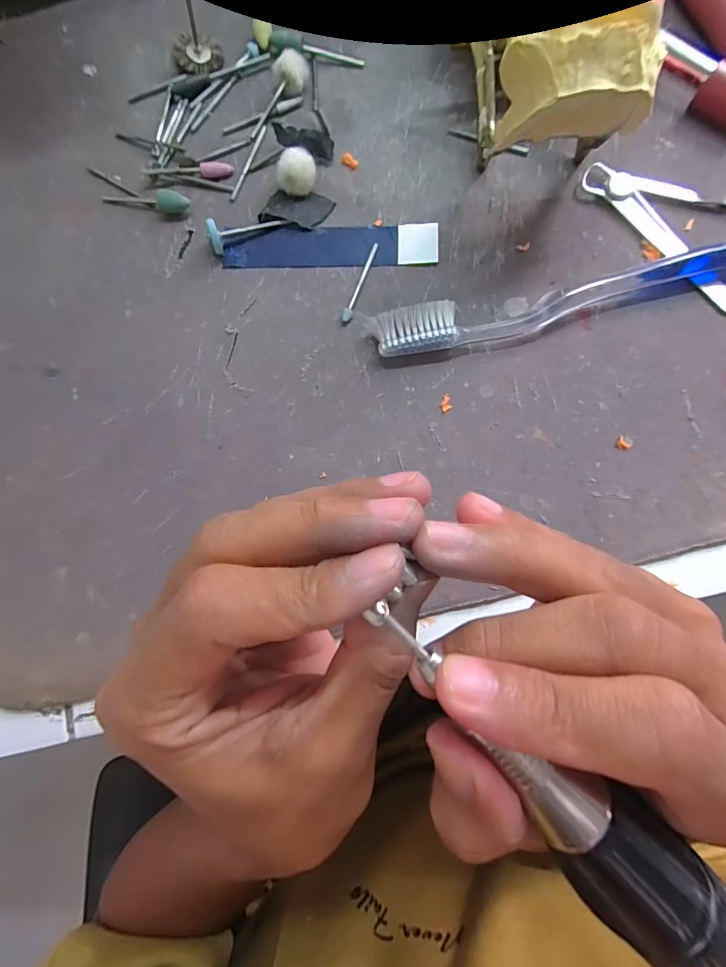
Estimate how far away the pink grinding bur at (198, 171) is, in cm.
21.9
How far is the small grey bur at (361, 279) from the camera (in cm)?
20.7
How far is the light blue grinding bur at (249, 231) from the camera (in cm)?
21.0
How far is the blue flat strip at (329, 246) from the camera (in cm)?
21.1
